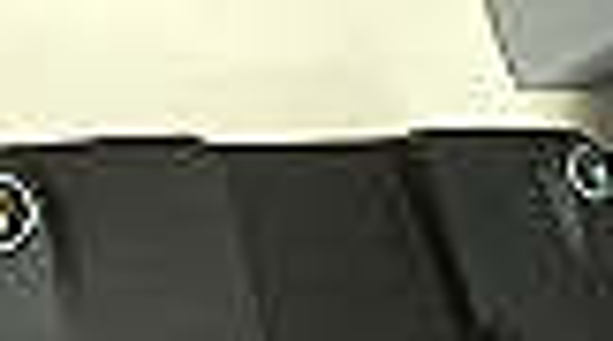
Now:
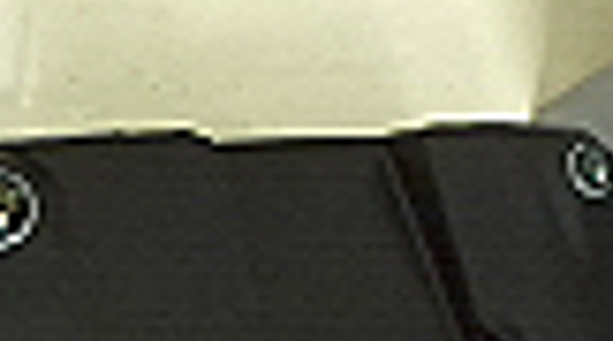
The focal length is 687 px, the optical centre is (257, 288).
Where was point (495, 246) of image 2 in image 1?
[494, 250]
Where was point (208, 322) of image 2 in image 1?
[206, 326]
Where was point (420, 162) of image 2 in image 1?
[419, 169]
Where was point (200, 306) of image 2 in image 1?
[198, 310]
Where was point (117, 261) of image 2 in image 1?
[115, 265]
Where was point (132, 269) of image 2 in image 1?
[130, 272]
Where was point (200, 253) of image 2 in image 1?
[198, 257]
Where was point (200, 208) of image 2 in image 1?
[198, 212]
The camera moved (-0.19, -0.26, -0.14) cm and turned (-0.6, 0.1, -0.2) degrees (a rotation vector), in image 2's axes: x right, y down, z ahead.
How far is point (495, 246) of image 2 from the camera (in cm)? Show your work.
In image 1: (494, 250)
Lens distortion: small
With the camera's turn undone = (494, 250) rotated by (0.6, -0.1, 0.2) degrees = (493, 244)
Shift in x = 493 - 495 = -2 px, too small to triangulate
Depth by eye: about 58.9 cm
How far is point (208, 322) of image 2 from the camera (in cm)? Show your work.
In image 1: (206, 326)
Lens distortion: small
With the camera's turn undone = (206, 326) rotated by (0.6, -0.1, 0.2) degrees = (205, 319)
Shift in x = 205 - 208 = -3 px, too small to triangulate
Depth by eye: about 47.1 cm
